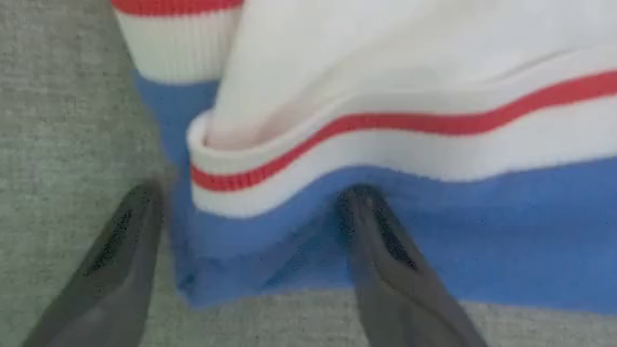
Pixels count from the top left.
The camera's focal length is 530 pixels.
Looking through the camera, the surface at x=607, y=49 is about 9.5 cm away.
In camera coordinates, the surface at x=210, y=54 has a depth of 8.5 cm.
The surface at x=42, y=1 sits 8.1 cm from the camera.
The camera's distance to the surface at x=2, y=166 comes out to 8.6 cm.
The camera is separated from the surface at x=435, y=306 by 7.5 cm.
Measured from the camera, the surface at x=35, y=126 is 8.5 cm away.
